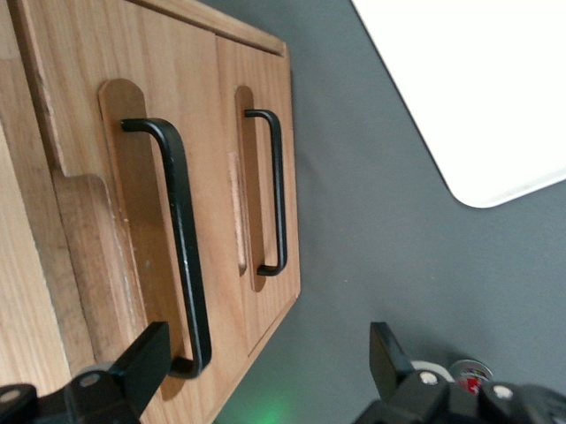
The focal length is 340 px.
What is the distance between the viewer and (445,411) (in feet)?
0.285

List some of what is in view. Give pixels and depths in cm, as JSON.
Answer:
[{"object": "long black bar handle", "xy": [181, 248], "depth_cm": 19.4}, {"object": "cream tray", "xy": [478, 88], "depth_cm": 35.3}]

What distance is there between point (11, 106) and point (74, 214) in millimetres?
55

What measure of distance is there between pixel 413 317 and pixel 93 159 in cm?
42.8

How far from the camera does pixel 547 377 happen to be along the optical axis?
1.358ft

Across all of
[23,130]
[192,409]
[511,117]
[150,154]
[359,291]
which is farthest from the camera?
[359,291]

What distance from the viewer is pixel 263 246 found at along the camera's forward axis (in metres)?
0.374

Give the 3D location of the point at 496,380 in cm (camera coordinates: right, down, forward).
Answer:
(27.3, 21.9, 43.9)

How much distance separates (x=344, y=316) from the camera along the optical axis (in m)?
0.501

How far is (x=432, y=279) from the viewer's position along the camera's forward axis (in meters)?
0.434

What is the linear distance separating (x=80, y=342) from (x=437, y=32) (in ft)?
1.337

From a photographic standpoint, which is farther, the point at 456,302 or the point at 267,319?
the point at 456,302

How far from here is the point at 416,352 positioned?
472 millimetres

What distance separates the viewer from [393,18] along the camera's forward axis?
36.3 centimetres

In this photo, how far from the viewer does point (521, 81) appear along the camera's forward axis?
0.338 metres

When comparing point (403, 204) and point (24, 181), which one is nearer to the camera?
point (24, 181)

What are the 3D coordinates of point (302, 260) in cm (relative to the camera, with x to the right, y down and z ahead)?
(2.2, 7.0, 50.0)

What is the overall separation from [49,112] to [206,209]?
13.5 cm
